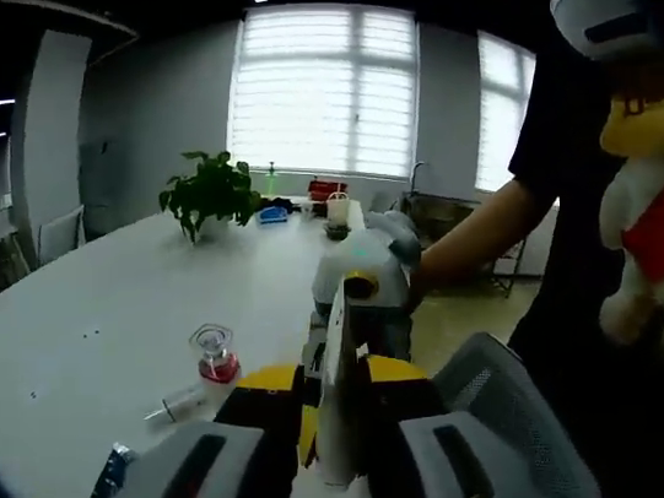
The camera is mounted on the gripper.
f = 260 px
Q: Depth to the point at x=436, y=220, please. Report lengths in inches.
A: 82.6 in.
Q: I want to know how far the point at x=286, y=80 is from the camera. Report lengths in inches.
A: 79.5 in.
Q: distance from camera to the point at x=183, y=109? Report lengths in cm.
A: 204.5 cm.
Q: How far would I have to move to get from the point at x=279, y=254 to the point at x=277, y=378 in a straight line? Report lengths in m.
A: 0.783 m.
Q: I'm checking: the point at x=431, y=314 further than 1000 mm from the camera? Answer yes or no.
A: Yes.
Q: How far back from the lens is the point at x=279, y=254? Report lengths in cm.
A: 86.4 cm.
